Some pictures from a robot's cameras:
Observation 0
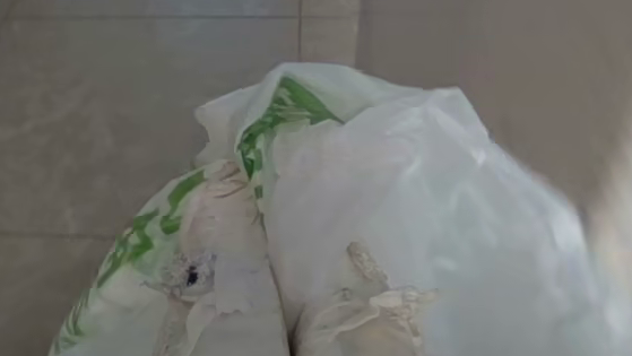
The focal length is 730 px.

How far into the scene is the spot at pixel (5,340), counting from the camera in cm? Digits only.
89.2

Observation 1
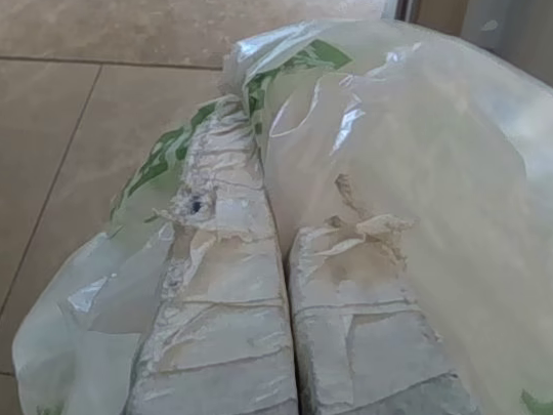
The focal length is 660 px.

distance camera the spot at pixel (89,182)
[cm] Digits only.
102.4

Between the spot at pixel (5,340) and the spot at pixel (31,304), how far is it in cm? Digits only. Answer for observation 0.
6.2

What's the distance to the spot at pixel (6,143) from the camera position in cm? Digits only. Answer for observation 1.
107.6

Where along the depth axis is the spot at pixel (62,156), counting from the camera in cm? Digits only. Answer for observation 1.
105.8

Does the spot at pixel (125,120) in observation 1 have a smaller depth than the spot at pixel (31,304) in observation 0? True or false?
False.

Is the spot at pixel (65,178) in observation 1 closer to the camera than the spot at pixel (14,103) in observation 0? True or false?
True.

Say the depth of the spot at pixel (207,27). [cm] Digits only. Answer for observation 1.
128.8

